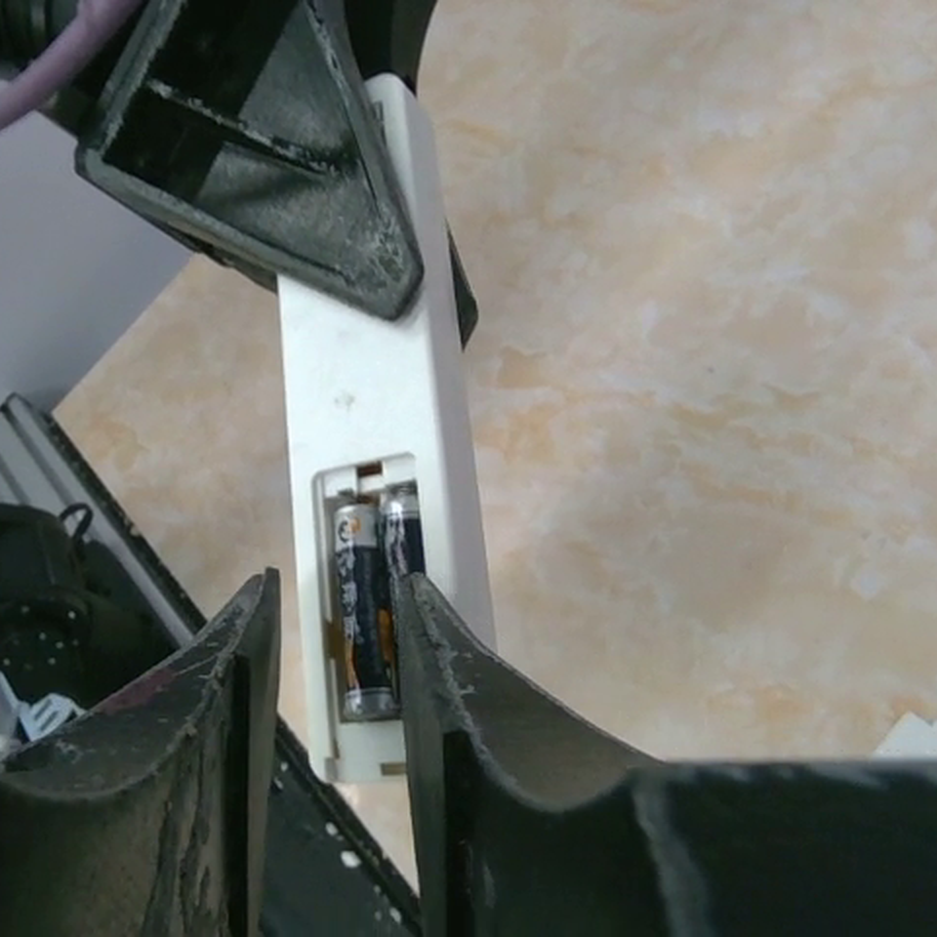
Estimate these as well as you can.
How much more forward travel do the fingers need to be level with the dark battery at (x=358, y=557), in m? 0.013 meters
